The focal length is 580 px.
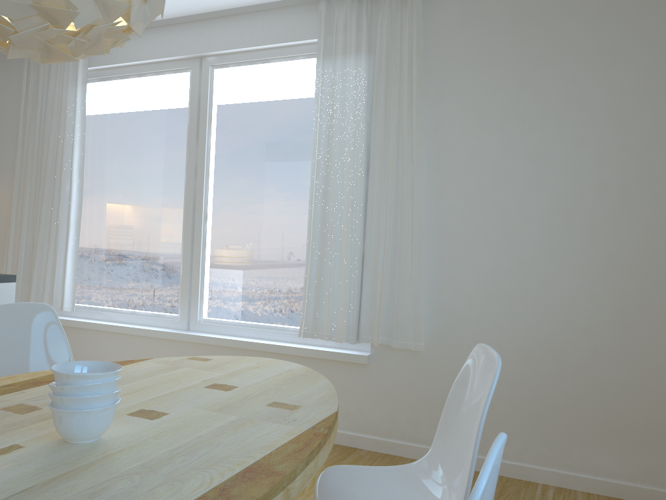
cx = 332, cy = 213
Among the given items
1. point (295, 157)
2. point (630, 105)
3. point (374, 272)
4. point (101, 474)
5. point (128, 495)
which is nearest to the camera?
point (128, 495)

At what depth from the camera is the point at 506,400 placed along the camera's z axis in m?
3.03

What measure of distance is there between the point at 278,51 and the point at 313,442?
2.97m

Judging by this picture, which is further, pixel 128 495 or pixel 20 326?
pixel 20 326

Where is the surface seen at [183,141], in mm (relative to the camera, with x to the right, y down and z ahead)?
(-1071, -516, 4129)

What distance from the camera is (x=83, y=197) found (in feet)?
14.8

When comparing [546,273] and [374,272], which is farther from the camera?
[374,272]

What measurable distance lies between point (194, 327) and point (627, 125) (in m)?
2.91

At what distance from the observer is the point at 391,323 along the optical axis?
10.5 feet

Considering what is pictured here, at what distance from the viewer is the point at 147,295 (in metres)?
4.18

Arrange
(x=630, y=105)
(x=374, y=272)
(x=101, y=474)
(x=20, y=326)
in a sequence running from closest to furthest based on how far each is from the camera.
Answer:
(x=101, y=474)
(x=20, y=326)
(x=630, y=105)
(x=374, y=272)

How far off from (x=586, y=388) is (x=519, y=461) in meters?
0.53

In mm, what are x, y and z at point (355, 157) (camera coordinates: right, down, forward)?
(132, -327, 3378)

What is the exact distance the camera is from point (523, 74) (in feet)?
10.2

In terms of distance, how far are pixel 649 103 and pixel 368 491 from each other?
2297 mm

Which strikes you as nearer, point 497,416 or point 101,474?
point 101,474

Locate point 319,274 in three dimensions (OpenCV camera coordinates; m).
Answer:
(-0.08, 0.36, 3.40)

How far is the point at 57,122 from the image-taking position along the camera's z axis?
4.43 metres

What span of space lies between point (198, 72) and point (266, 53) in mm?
561

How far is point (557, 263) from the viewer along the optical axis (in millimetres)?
2973

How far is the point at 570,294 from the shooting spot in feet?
9.64

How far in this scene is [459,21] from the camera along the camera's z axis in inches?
128

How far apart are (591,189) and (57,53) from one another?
253cm
